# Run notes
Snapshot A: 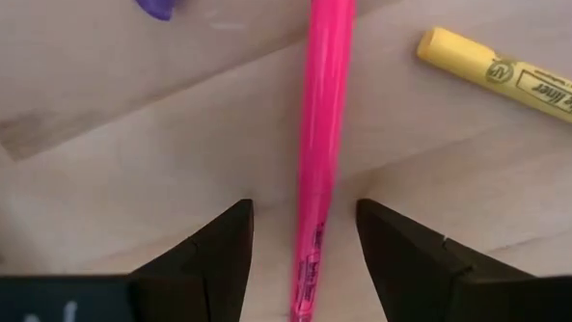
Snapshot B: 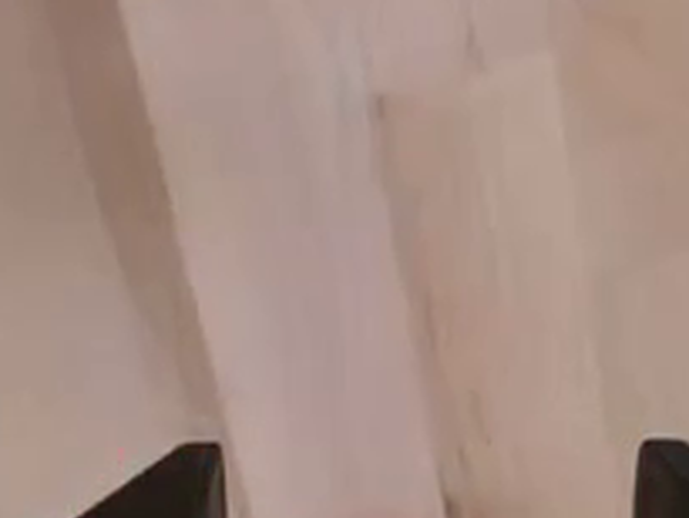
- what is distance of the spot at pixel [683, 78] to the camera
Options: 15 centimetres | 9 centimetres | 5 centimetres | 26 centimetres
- 26 centimetres
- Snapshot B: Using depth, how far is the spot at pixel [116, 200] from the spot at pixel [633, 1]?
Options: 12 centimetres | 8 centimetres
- 12 centimetres
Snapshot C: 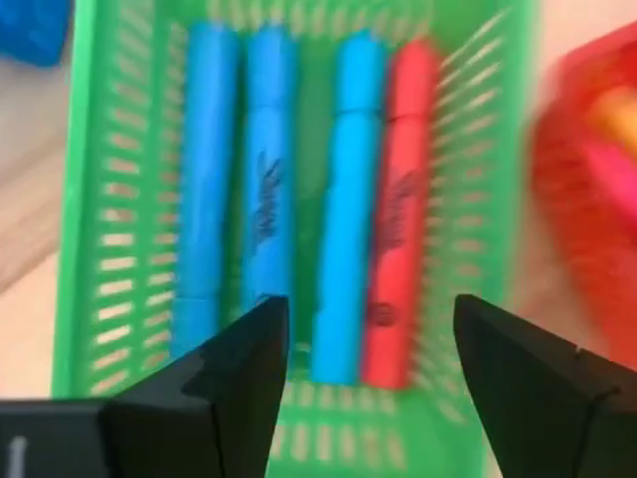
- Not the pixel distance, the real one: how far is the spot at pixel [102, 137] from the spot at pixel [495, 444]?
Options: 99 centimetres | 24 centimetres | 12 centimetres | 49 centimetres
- 12 centimetres
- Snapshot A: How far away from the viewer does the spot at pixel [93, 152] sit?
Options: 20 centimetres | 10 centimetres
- 10 centimetres
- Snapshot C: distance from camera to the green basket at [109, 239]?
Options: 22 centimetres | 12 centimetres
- 12 centimetres
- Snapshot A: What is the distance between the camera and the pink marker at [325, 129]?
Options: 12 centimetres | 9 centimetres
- 9 centimetres
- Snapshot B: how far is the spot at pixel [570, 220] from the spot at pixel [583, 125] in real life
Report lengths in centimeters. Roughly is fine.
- 2 centimetres
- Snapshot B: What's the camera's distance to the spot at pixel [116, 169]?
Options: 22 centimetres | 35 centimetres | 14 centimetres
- 22 centimetres
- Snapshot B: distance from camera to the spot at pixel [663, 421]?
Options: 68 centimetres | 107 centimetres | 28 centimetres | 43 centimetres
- 28 centimetres
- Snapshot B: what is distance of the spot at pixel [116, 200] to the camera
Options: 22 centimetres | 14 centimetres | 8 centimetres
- 22 centimetres
